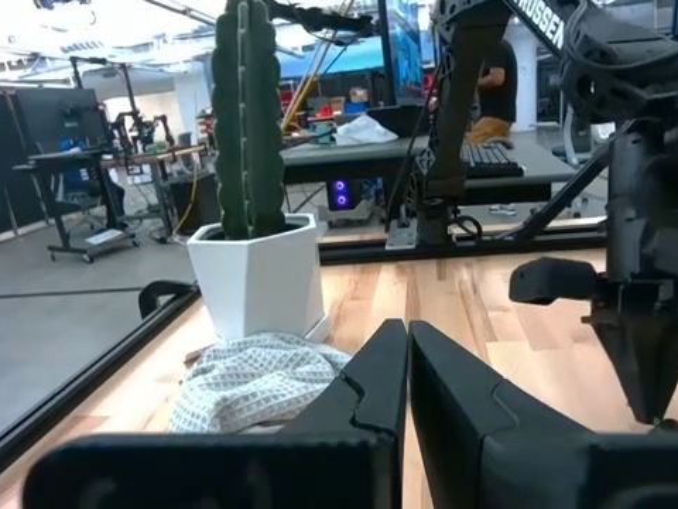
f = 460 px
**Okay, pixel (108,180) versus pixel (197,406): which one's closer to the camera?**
Pixel (197,406).

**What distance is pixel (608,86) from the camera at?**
12.1 inches.

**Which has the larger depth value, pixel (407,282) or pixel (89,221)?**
Pixel (89,221).

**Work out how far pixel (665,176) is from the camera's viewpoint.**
11.5 inches.

